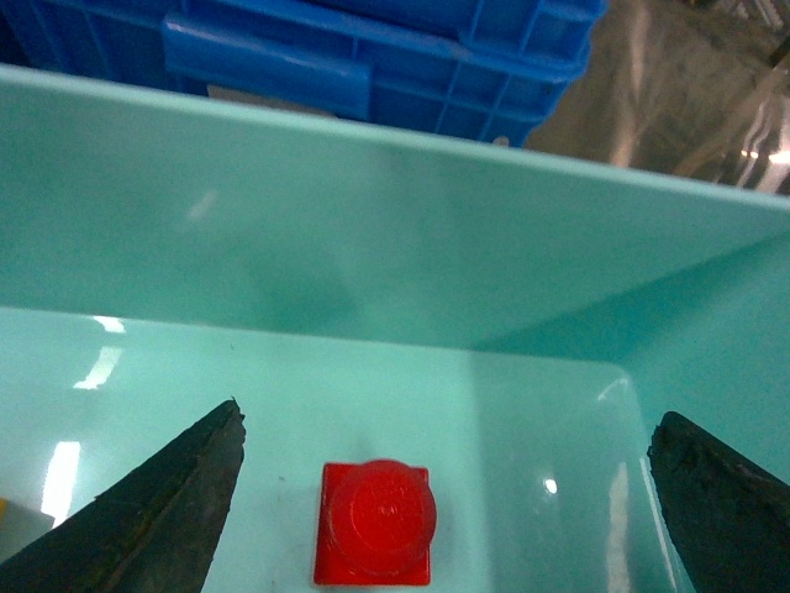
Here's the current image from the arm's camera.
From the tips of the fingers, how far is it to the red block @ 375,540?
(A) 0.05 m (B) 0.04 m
(B) 0.04 m
